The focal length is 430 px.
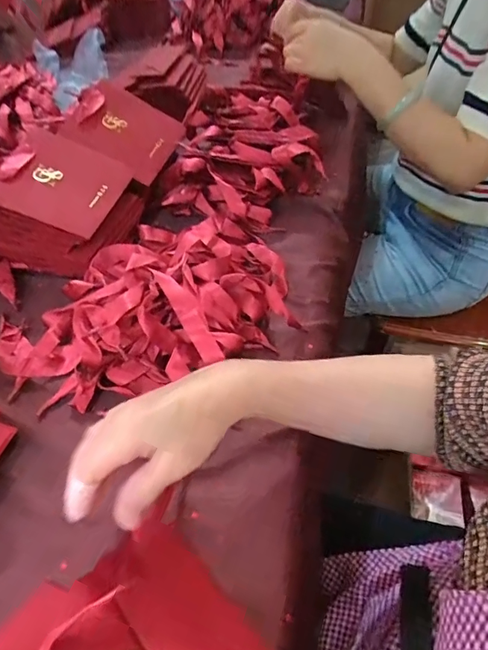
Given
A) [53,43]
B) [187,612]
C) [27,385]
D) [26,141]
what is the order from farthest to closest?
[53,43] > [26,141] > [27,385] > [187,612]

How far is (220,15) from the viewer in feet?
3.26

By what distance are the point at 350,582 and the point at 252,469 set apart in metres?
0.23

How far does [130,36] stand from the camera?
1065 mm

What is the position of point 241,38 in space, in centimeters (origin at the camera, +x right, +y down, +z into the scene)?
(-0.6, -65.0, 98.3)

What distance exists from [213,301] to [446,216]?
0.55 m

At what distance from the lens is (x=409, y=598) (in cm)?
39.6

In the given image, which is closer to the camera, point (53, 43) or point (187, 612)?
point (187, 612)

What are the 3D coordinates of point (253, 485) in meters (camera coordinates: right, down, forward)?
(0.009, 0.145, 0.392)

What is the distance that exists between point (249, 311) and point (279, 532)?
21.8 centimetres

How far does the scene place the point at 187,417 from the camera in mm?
299

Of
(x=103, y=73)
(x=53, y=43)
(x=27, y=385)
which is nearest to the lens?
(x=27, y=385)

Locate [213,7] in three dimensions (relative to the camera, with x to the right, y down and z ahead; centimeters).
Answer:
(-7.0, -73.6, 100.6)

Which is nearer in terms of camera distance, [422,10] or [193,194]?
[193,194]

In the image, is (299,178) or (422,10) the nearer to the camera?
(299,178)

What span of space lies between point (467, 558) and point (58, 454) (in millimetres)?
344

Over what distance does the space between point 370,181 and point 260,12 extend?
0.51 meters

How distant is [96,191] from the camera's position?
549 mm

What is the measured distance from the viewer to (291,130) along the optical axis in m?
0.60

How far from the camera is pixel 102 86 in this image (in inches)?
24.93

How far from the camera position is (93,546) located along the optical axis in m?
0.35

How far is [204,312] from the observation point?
0.44 metres

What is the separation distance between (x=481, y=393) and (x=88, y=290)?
15.79 inches
